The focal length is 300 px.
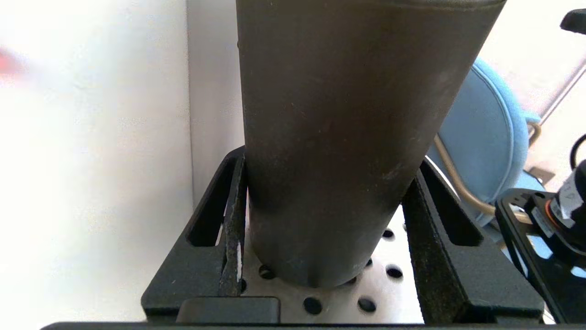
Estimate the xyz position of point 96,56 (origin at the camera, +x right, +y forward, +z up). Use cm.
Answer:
(-4.6, 6.9, 2.6)

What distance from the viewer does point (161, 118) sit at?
0.294 ft

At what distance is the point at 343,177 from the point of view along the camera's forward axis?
0.316ft

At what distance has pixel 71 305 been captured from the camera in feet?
0.376

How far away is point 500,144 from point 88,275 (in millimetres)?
694

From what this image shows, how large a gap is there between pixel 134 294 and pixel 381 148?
120 mm

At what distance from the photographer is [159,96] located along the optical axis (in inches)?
3.34

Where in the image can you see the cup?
[339,137]

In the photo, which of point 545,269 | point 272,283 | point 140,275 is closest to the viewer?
point 140,275

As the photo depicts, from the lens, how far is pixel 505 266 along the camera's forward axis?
8.7 cm

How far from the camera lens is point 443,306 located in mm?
90

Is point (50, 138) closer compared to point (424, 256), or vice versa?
point (50, 138)

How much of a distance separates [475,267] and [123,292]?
13.3cm

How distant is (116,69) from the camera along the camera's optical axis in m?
0.073

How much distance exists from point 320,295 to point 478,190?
2.048 ft

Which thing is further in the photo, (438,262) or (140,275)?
(140,275)

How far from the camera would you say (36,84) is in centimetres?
6.5

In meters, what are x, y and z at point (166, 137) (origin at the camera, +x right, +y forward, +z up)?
(-0.041, 0.095, 0.009)
